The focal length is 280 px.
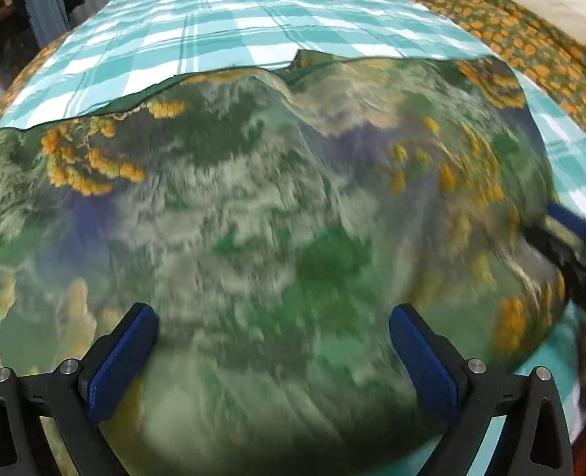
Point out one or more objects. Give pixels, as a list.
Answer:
- garment [256, 223]

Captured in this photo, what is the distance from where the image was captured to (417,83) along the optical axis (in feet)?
0.596

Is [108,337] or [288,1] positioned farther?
[288,1]

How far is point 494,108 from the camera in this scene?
0.616ft

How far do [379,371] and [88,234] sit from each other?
154 millimetres

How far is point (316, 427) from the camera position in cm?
8.8

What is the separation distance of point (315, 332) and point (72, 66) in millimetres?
630

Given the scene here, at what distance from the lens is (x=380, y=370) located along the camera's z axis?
0.332ft

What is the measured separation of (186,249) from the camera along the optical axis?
0.401 ft

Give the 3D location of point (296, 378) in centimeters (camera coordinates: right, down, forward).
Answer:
(0.2, 5.4, 9.8)

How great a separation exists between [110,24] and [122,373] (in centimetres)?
90.9

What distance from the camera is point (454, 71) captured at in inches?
7.65

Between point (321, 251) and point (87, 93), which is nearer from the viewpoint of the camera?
point (321, 251)

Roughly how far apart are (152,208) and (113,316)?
0.058 meters

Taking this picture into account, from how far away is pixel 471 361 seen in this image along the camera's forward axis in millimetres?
68

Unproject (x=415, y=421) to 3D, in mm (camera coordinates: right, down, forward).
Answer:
(52, 76, 90)

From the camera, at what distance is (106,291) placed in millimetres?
107

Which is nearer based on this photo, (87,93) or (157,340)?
(157,340)
